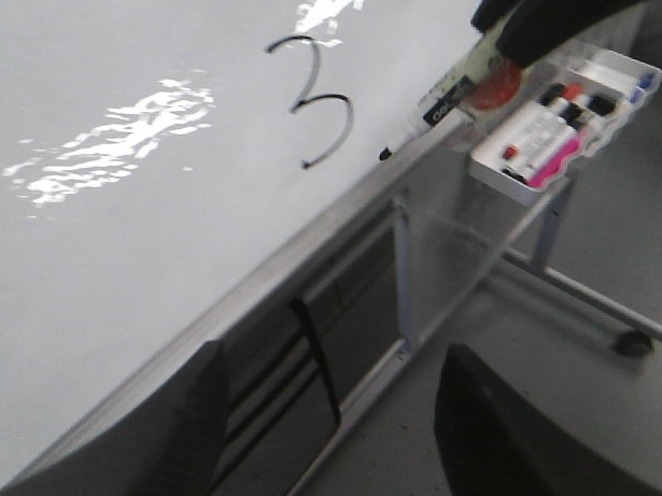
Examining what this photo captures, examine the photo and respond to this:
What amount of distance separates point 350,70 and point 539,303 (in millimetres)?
1006

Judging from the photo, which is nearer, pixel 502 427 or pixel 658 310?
pixel 502 427

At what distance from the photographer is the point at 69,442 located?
0.914 ft

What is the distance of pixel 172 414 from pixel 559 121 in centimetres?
59.8

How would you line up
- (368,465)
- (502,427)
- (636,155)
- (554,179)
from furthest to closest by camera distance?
(636,155) → (368,465) → (554,179) → (502,427)

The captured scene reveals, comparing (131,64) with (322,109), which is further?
(322,109)

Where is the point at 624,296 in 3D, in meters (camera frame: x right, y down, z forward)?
(0.660, 0.108, 1.204)

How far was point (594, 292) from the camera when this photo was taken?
3.673ft

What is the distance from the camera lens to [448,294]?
2.431 feet

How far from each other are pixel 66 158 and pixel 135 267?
0.066m

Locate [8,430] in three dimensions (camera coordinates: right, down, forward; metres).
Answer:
(-0.157, 0.089, 0.265)

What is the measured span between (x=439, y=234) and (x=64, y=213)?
418 millimetres

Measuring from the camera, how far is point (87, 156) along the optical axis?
0.909 ft

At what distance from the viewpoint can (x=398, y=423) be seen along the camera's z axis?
107.7 centimetres

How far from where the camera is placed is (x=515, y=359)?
3.752ft

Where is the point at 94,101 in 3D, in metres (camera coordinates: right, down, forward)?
(-0.123, -0.076, 0.277)

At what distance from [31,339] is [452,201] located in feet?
1.431

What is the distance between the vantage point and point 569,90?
61.5cm

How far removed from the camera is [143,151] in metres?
0.291

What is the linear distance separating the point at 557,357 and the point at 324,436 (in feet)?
2.329

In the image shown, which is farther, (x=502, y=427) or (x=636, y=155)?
(x=636, y=155)

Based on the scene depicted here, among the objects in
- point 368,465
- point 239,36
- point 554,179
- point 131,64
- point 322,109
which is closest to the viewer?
point 131,64

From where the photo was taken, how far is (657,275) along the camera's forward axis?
4.025 feet
